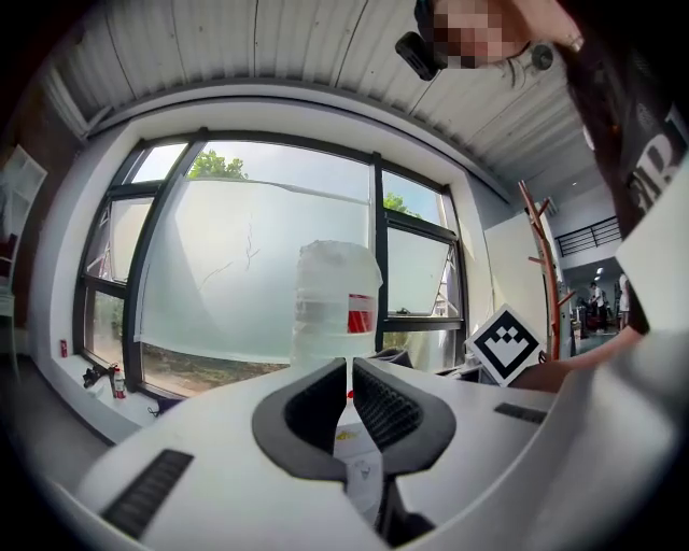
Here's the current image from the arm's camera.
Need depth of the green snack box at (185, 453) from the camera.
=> I can't find the green snack box in this picture.
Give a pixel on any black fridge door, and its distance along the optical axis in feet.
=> I'd need a view that shows the black fridge door, and this one doesn't.
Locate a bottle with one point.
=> (337, 307)
